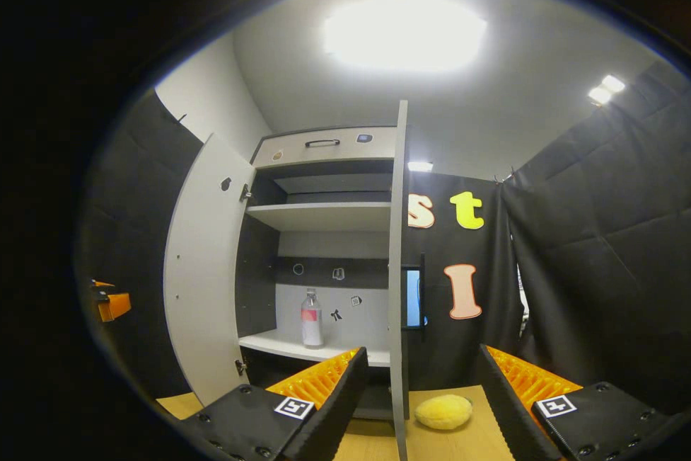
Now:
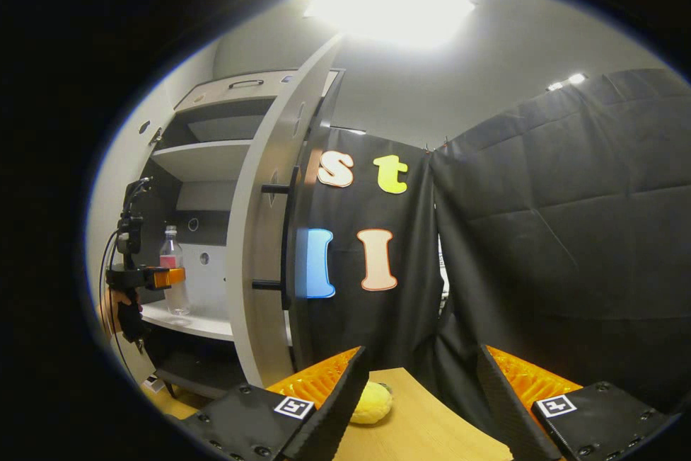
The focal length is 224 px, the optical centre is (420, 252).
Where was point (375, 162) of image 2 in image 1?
[452, 200]
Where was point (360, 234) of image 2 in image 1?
[446, 270]
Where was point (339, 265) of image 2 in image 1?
[430, 298]
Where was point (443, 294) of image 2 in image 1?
[523, 319]
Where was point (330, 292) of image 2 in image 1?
[423, 323]
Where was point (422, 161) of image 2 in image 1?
[494, 194]
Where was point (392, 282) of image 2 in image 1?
[477, 311]
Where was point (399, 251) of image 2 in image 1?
[483, 282]
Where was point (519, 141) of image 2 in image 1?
[579, 168]
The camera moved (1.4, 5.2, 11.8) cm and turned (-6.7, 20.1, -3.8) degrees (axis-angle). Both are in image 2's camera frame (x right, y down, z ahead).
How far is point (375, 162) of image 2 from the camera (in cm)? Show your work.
Match in image 1: (452, 200)
Lens distortion: too large to triangulate
Depth ≈ 106.0 cm
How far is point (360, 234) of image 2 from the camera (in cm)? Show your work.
Match in image 1: (446, 270)
Lens distortion: small
Corrected for the turn = (446, 270) rotated by (6.7, -20.1, 3.8) degrees = (366, 243)
Shift in y = 243 - 234 = 9 px, too small to triangulate
Depth ≈ 95.4 cm
